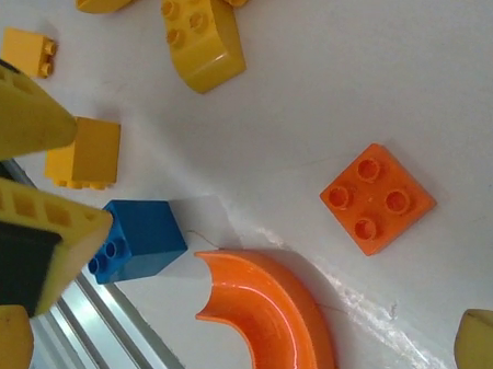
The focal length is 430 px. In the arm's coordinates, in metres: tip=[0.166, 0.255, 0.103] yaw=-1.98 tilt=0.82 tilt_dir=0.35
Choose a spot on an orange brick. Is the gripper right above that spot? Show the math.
Orange brick: pixel (375, 197)
Spot straight below the gripper: (383, 278)
Error right in the picture ≈ 0.000 m
Error up in the picture ≈ 0.032 m
Picture right, in the arm's axes = (cos(yaw), sin(yaw)) = (cos(-1.98), sin(-1.98)) = (-0.398, -0.917)
Picture up, in the arm's axes = (-sin(yaw), cos(yaw)) = (0.917, -0.398)
Move = error right × picture right + error up × picture up = 0.000 × (-0.398, -0.917) + 0.032 × (0.917, -0.398) = (0.029, -0.013) m
New position = tip + move = (0.166, 0.255) + (0.029, -0.013) = (0.195, 0.242) m
Length of the move = √(0.029² + (-0.013)²) = 0.032 m
Lined up (within 0.02 m)? 0.032 ≥ 0.02, so no
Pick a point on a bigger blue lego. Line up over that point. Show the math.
Bigger blue lego: pixel (146, 240)
Spot straight below the gripper: (383, 278)
Error right in the picture ≈ -0.109 m
Error up in the picture ≈ 0.012 m
Picture right, in the arm's axes = (cos(yaw), sin(yaw)) = (cos(-1.98), sin(-1.98)) = (-0.398, -0.917)
Picture up, in the arm's axes = (-sin(yaw), cos(yaw)) = (0.917, -0.398)
Move = error right × picture right + error up × picture up = -0.109 × (-0.398, -0.917) + 0.012 × (0.917, -0.398) = (0.054, 0.095) m
New position = tip + move = (0.166, 0.255) + (0.054, 0.095) = (0.220, 0.350) m
Length of the move = √(0.054² + 0.095²) = 0.109 m
Lined up before moving (within 0.02 m)? 0.109 ≥ 0.02, so no
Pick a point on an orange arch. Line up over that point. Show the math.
Orange arch: pixel (258, 298)
Spot straight below the gripper: (383, 278)
Error right in the picture ≈ -0.053 m
Error up in the picture ≈ -0.012 m
Picture right, in the arm's axes = (cos(yaw), sin(yaw)) = (cos(-1.98), sin(-1.98)) = (-0.398, -0.917)
Picture up, in the arm's axes = (-sin(yaw), cos(yaw)) = (0.917, -0.398)
Move = error right × picture right + error up × picture up = -0.053 × (-0.398, -0.917) + (-0.012) × (0.917, -0.398) = (0.010, 0.053) m
New position = tip + move = (0.166, 0.255) + (0.010, 0.053) = (0.176, 0.308) m
Length of the move = √(0.010² + 0.053²) = 0.054 m
Lined up before moving (within 0.02 m)? 0.054 ≥ 0.02, so no
